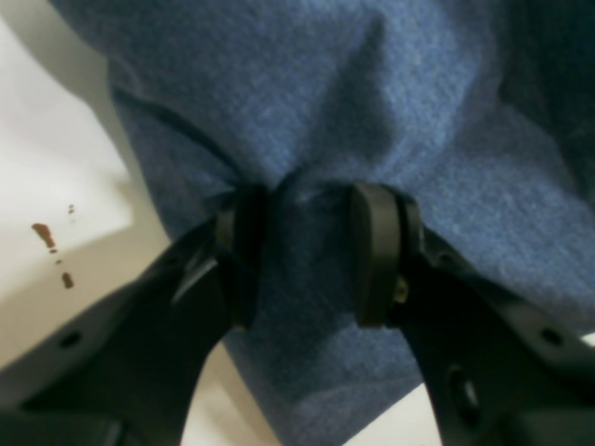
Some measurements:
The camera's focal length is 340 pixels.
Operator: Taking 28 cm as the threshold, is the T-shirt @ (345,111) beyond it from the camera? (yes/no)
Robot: No
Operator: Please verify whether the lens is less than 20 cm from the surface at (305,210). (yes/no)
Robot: Yes
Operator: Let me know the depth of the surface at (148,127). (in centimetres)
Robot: About 10.4 cm
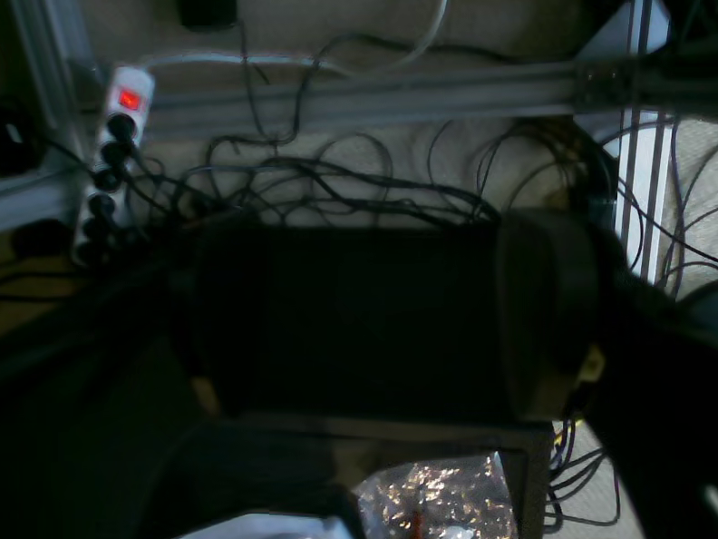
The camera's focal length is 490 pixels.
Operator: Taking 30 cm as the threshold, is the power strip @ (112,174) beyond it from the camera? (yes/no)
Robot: Yes
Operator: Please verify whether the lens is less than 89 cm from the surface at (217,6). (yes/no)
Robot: Yes
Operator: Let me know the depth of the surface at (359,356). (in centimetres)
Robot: About 37.5 cm
